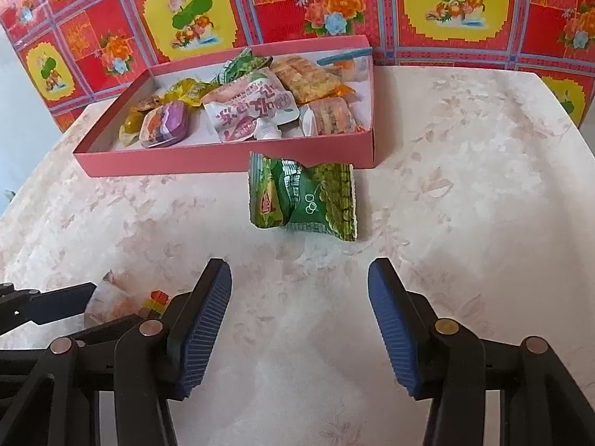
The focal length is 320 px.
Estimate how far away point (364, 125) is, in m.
0.249
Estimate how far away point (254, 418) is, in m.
0.120
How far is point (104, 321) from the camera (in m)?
0.147
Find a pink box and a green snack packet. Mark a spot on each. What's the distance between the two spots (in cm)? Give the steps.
Pink box: at (99, 156), depth ≈ 24.7 cm
Green snack packet: at (287, 193), depth ≈ 17.8 cm
Offset across the image ≈ 17.8 cm
Depth offset = 24.7 − 17.8 = 6.9 cm
Straight-line distance = √(offset across the image² + depth offset²) = √(17.8² + 6.9²) = 19.1 cm
